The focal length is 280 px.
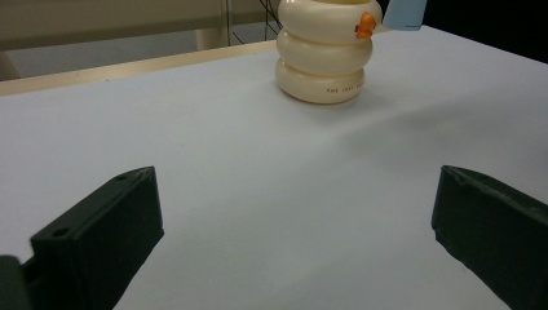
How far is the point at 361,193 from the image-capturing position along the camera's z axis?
0.713 feet

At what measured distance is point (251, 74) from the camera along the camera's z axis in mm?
367

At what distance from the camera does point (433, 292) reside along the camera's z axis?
160 millimetres

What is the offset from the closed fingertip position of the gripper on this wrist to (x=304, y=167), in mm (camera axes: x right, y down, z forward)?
(16, 3, 122)

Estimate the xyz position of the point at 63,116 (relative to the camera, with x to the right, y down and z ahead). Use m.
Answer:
(-0.205, -0.037, 0.272)

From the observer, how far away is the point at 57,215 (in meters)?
0.186

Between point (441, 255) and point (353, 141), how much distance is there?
0.121 metres

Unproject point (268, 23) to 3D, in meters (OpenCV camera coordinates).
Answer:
(-0.034, -0.771, 1.642)

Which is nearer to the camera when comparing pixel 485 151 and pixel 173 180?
pixel 173 180

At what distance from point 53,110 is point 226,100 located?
6.78 inches

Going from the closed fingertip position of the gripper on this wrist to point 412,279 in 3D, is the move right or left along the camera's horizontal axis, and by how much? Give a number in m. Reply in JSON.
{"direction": "right", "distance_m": 0.073}

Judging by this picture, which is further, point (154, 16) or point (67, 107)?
point (154, 16)

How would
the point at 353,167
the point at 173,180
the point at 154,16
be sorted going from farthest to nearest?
the point at 154,16 → the point at 353,167 → the point at 173,180

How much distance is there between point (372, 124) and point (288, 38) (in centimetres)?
12.4

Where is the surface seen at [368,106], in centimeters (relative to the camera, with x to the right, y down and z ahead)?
(10.8, -5.5, 31.9)

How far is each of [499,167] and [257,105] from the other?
237mm

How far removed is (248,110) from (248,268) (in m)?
0.176

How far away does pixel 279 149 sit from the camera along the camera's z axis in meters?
0.252

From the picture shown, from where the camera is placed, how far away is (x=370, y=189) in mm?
221

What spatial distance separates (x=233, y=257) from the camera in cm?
17.1

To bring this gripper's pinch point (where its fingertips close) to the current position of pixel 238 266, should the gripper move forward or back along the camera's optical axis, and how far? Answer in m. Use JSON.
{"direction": "forward", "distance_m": 0.053}

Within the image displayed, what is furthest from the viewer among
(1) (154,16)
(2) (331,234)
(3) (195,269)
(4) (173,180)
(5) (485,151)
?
(1) (154,16)

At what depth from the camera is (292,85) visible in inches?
11.92

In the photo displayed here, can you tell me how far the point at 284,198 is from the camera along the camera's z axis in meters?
0.209

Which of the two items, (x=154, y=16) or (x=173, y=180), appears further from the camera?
(x=154, y=16)

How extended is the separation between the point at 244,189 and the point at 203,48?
81.69 inches

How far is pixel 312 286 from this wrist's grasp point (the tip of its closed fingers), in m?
0.083
